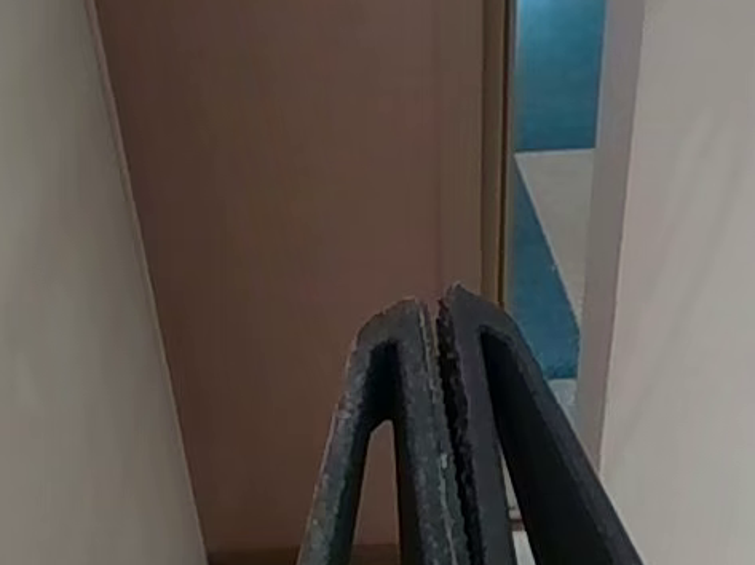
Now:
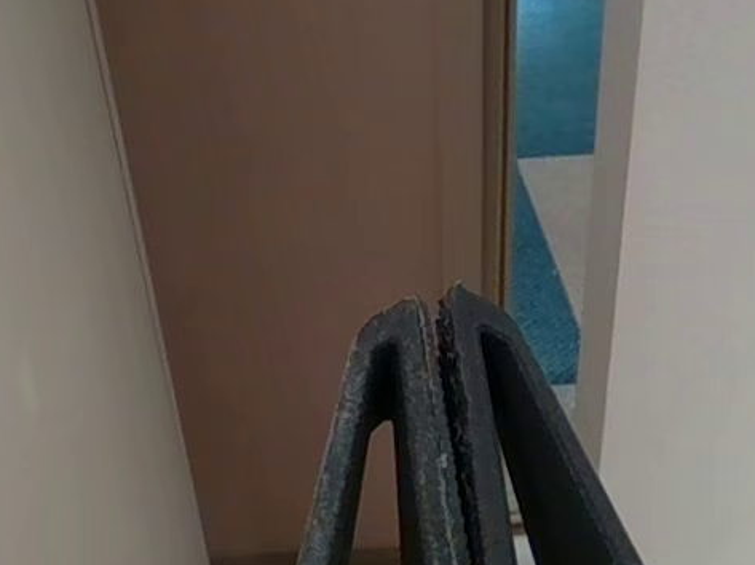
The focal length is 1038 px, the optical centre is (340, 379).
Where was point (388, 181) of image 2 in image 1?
[387, 176]
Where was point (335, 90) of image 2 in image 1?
[334, 85]
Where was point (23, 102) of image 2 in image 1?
[20, 97]
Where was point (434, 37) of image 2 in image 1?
[434, 32]
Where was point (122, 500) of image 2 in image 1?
[119, 497]
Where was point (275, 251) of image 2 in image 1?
[273, 246]
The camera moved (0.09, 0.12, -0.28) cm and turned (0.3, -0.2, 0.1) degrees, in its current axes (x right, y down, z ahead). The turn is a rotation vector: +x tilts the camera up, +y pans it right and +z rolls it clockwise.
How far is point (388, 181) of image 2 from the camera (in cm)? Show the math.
Match in image 1: (387, 176)
Lens distortion: small
Corrected for the turn = (387, 176) rotated by (-0.3, 0.2, -0.1) degrees = (390, 182)
Shift in x = 390 - 388 = 2 px, too small to triangulate
Depth by eye ~ 86.4 cm
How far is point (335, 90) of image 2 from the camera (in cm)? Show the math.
Match in image 1: (334, 85)
Lens distortion: small
Corrected for the turn = (334, 85) rotated by (-0.3, 0.2, -0.1) degrees = (337, 91)
Shift in x = 337 - 335 = 2 px, too small to triangulate
Depth by eye ~ 81.2 cm
